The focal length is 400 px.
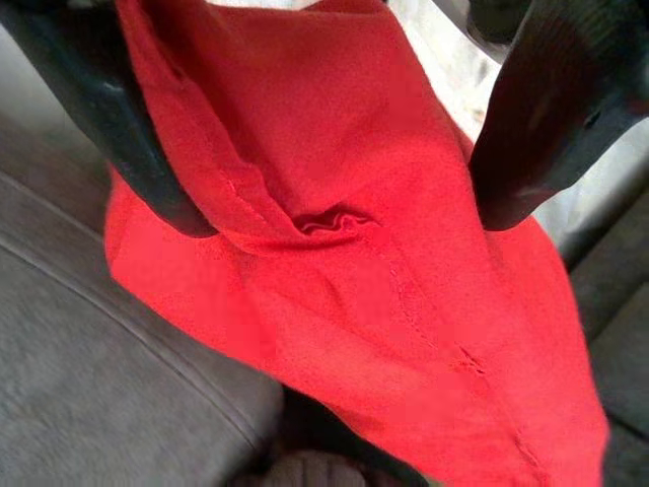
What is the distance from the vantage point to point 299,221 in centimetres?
7.4

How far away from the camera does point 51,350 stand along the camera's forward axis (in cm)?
16.4

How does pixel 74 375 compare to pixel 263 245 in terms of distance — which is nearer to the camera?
pixel 263 245

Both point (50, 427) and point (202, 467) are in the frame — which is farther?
point (202, 467)

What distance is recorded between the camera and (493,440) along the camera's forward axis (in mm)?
129

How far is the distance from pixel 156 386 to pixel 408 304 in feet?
0.512

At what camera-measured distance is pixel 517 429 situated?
12.5cm

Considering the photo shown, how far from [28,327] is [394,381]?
14.7 cm

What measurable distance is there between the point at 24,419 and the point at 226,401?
9.3cm

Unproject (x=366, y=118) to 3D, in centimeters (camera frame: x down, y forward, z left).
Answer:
(-2.3, 7.4, -0.8)

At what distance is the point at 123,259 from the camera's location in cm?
14.0

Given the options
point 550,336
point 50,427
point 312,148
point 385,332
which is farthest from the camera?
point 50,427

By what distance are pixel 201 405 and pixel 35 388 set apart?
0.077 meters

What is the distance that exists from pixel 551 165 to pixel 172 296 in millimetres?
123

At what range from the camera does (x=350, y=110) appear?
7.4cm

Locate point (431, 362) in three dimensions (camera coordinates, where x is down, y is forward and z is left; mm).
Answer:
(30, 102, -27)

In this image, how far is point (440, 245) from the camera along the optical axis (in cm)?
8.1

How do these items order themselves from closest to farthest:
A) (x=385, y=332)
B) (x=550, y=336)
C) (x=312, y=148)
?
(x=312, y=148) → (x=385, y=332) → (x=550, y=336)

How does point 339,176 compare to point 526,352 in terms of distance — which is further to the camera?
point 526,352

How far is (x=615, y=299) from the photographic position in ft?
2.812

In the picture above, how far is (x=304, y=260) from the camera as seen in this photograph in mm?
80

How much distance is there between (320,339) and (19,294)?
13.5 cm

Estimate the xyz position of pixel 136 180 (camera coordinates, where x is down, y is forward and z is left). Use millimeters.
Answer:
(-11, 66, 32)
